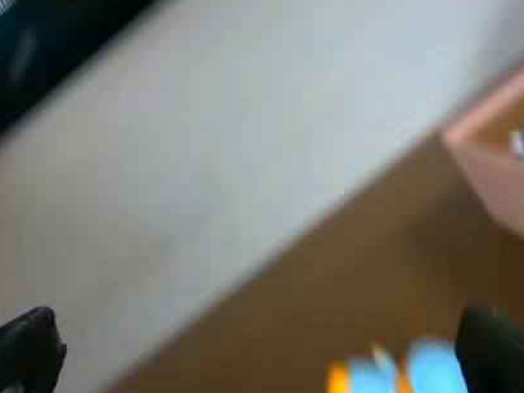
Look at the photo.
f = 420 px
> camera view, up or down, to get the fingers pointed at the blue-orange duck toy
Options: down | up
down
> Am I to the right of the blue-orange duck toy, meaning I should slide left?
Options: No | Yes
No
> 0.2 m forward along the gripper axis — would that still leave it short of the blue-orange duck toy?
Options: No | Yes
No
